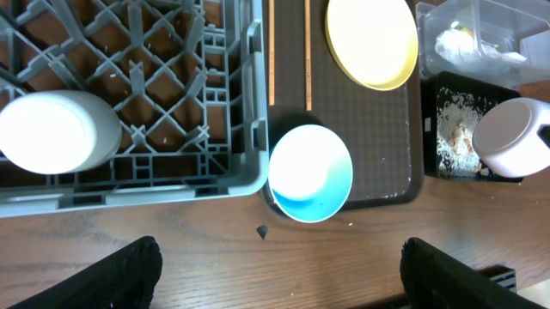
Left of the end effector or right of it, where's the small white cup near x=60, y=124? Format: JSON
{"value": "left"}

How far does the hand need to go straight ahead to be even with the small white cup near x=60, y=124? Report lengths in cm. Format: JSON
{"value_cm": 11.1}

